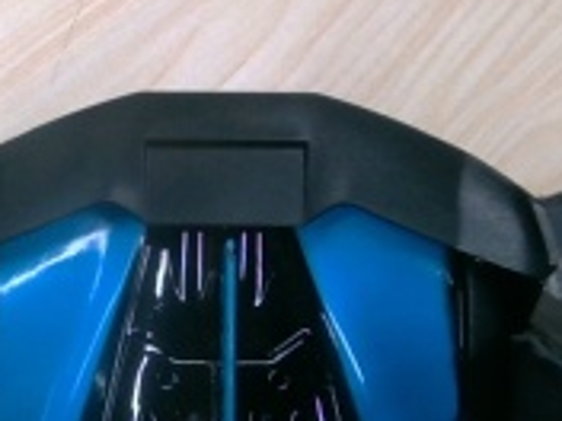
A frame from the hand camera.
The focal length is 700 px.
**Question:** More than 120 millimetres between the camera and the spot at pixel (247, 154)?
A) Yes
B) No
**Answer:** B

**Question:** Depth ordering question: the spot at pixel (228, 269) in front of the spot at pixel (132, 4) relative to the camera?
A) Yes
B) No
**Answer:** A

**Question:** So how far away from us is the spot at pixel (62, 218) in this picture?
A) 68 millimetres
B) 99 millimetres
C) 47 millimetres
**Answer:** A

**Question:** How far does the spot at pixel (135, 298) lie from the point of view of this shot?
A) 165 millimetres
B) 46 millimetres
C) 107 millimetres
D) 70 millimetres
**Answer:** D

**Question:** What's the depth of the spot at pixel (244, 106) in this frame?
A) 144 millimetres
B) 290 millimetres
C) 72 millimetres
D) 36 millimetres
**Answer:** C

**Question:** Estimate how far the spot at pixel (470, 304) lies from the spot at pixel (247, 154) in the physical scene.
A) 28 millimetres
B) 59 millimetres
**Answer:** A

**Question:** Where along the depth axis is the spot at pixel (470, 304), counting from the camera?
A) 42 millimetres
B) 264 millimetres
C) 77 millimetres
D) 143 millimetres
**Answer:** C

